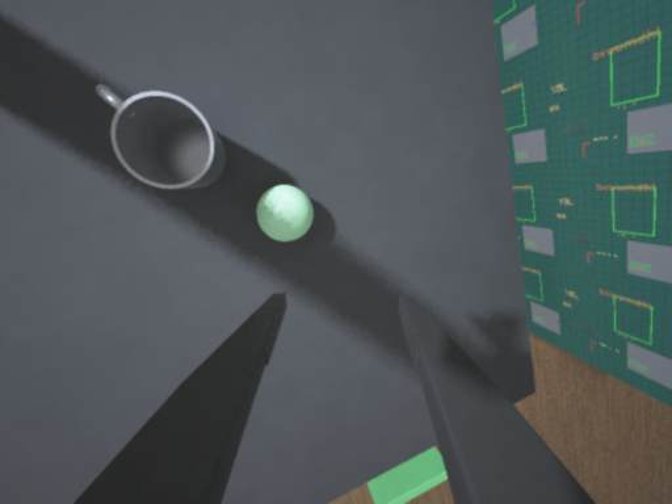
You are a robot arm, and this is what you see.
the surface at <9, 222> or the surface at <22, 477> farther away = the surface at <22, 477>
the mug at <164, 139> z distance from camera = 33 cm
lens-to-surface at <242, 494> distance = 46 cm
